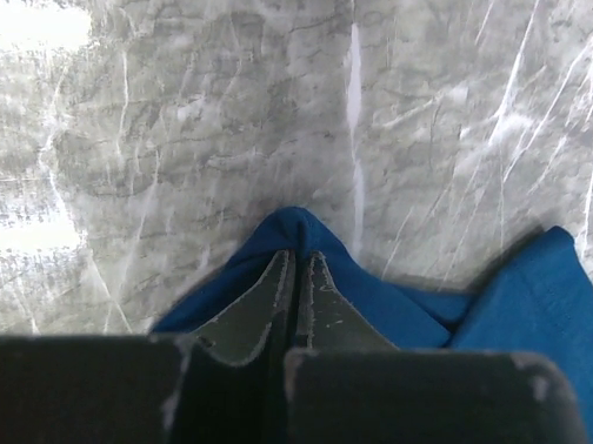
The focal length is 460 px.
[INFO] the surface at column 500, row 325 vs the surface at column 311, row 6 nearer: the surface at column 311, row 6
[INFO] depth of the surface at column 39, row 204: 0.132 meters
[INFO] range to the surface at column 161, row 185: 0.139 meters
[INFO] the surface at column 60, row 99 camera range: 0.123 meters
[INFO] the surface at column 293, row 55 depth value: 0.135 meters
